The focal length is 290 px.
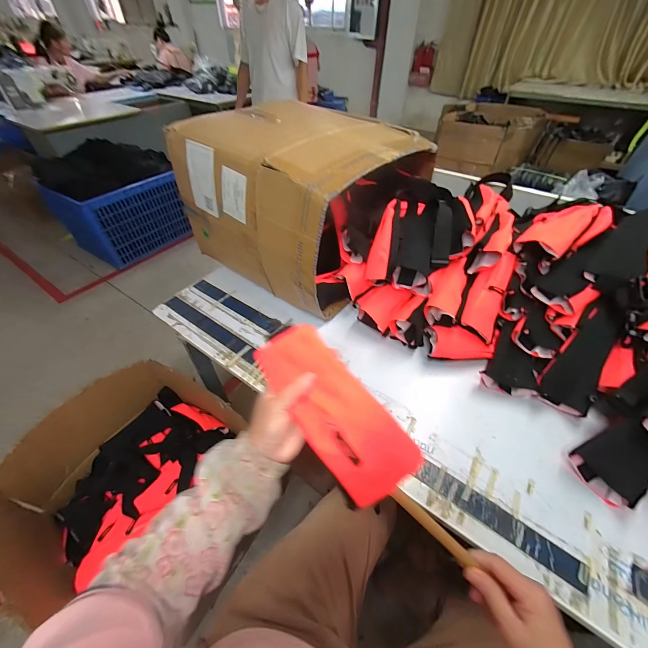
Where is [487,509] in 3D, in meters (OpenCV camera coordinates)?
(0.263, 0.299, 0.463)

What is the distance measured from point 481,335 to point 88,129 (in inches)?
106.23

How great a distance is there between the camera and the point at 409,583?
833 millimetres

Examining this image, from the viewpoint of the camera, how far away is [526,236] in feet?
2.105

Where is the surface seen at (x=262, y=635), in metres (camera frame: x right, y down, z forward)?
(-0.083, 0.416, 0.384)

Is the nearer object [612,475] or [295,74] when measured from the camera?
[612,475]

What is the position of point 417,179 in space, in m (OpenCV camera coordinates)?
(0.265, -0.409, 0.814)

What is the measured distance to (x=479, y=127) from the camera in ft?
6.972

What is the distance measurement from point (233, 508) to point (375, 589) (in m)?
0.838

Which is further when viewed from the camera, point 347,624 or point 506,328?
point 506,328

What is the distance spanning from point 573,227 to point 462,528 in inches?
24.90

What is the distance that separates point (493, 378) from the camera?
23.28 inches

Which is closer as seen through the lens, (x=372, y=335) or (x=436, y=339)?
(x=436, y=339)

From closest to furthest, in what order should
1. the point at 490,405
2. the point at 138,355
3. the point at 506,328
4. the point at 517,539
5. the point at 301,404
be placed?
the point at 301,404, the point at 517,539, the point at 490,405, the point at 506,328, the point at 138,355

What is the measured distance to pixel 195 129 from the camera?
64.6 centimetres

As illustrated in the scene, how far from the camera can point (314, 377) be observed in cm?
34.2

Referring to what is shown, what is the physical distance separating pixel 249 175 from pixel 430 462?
64.2 cm

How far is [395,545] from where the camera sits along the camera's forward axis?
0.882 metres

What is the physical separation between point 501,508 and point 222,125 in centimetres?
91.8

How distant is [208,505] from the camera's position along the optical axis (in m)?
0.313

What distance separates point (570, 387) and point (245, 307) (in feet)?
2.438

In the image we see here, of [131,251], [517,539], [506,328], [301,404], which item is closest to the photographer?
[301,404]

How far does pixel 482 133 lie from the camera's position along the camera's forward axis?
2.108 meters
